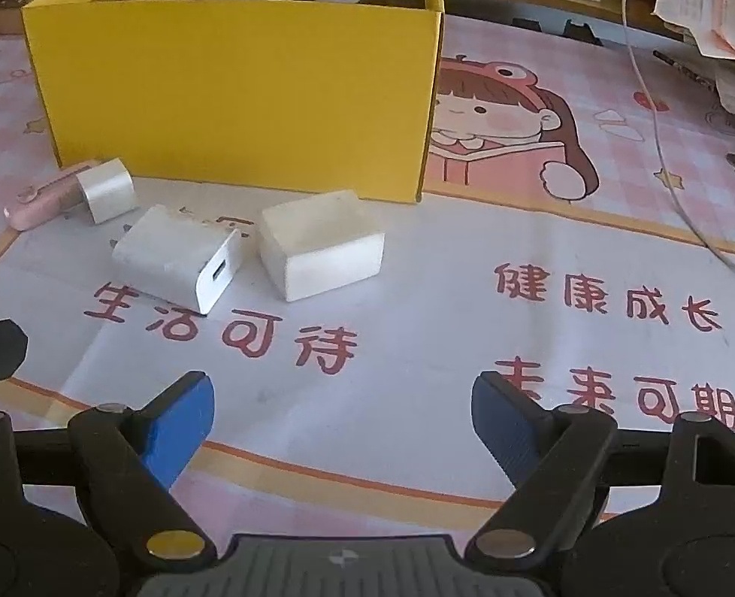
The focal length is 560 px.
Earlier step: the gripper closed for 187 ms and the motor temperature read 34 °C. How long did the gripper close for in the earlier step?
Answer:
The gripper closed for 187 ms.
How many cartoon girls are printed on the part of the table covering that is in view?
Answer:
Just one
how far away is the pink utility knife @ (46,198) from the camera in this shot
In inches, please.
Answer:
11.4 inches
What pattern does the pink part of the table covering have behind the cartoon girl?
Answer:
It has a checked pattern in pink and white.
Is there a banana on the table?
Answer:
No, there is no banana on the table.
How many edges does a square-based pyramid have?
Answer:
Eight edges
